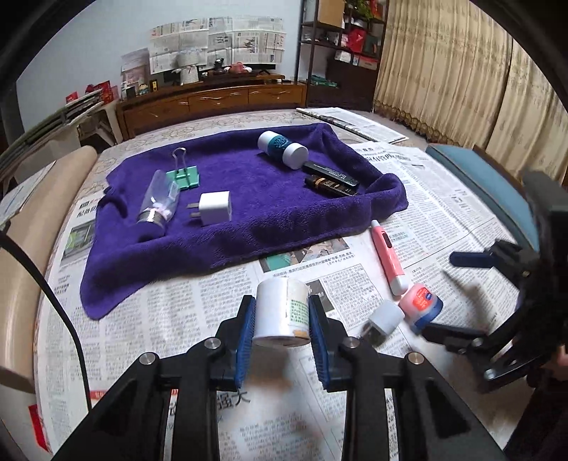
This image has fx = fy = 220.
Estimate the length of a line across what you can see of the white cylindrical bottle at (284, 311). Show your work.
Real size ≈ 2.6 cm
Edge pixels: (255, 310), (308, 313)
Size in pixels = √((308 − 255)² + (313 − 310)²) = 53 px
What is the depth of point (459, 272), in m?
0.20
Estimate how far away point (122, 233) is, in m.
0.18
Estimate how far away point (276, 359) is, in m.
0.14
